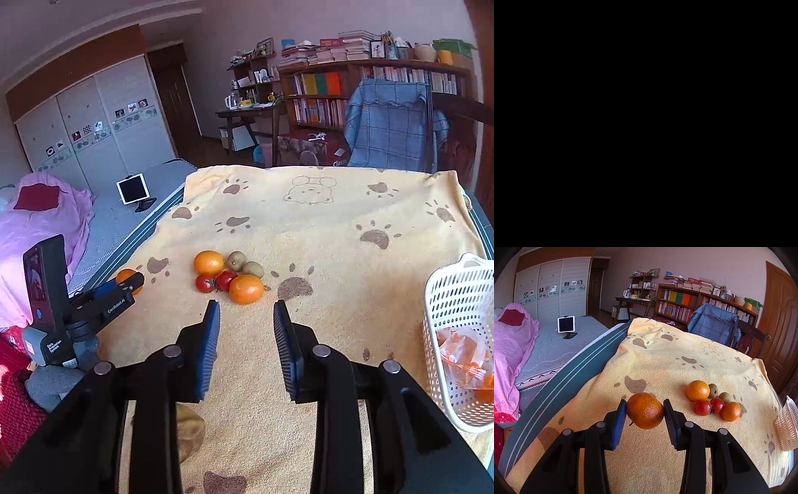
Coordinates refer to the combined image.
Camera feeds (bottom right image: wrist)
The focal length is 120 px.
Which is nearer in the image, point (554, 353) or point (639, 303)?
point (554, 353)

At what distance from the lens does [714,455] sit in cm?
5.3

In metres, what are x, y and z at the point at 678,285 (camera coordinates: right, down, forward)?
(0.507, -1.306, 1.362)

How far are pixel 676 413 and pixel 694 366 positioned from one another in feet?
0.640

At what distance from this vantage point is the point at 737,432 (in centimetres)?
14.4

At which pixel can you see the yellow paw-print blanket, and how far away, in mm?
(665, 365), 251 mm

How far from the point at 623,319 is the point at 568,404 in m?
3.175

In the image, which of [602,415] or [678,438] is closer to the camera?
[678,438]

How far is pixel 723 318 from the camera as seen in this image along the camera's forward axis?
94.8 centimetres

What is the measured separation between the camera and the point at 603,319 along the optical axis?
3043 millimetres

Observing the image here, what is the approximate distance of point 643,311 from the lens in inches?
98.43

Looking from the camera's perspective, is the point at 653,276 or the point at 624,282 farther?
the point at 624,282

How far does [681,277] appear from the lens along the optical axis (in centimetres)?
128.6

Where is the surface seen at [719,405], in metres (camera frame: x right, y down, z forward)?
(0.128, 0.056, 0.165)

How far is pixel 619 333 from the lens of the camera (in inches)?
15.47

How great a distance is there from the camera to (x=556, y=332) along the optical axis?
1141mm

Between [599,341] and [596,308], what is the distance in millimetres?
5018

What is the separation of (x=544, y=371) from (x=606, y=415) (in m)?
0.870
